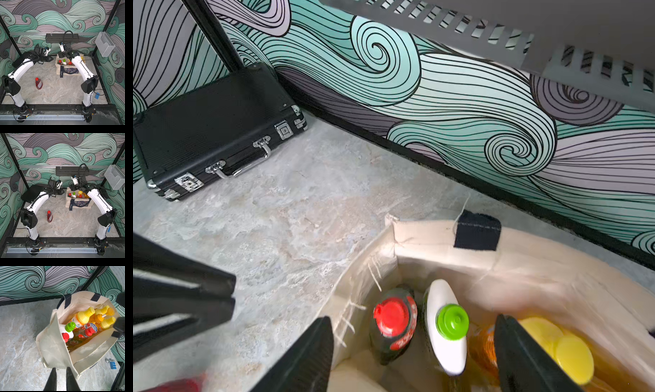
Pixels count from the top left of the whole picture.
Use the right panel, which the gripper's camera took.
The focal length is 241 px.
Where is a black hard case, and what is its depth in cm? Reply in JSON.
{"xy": [212, 129], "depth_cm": 49.5}
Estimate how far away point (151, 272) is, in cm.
12.4
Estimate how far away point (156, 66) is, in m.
0.523
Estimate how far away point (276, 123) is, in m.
0.521
